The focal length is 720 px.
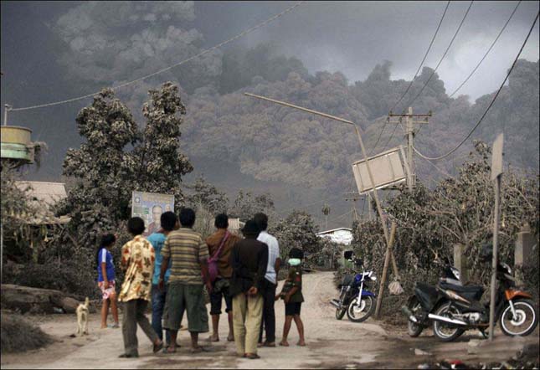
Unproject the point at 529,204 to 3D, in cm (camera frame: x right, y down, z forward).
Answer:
(522, 40, 1450)

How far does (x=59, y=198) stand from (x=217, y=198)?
4178cm

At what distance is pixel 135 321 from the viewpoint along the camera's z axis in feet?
33.5

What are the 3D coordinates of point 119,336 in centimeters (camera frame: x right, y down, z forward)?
(-266, 267, 1273)

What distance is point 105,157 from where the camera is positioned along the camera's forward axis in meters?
30.2

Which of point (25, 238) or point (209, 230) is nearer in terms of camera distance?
point (25, 238)

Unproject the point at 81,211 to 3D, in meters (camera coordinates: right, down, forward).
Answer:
(-7.64, 1.07, 29.23)

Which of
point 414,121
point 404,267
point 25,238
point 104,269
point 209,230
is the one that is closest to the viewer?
point 104,269

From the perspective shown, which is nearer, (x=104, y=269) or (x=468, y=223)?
(x=104, y=269)

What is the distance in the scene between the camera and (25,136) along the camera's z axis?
18.3 meters

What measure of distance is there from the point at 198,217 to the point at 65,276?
524 inches

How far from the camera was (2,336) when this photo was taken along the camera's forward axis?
1055cm

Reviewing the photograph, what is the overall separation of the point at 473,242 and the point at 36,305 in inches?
404

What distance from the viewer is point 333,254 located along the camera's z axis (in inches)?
2933

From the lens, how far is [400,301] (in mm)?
17516

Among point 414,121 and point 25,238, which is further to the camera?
point 414,121

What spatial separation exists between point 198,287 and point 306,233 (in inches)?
2234

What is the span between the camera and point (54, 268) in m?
18.3

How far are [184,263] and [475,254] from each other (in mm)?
9216

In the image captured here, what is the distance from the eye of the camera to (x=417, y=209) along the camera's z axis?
21.4 m

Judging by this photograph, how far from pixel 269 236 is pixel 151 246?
2062 mm

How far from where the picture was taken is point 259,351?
11016 millimetres

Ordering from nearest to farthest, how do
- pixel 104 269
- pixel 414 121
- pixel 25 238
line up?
pixel 104 269, pixel 25 238, pixel 414 121
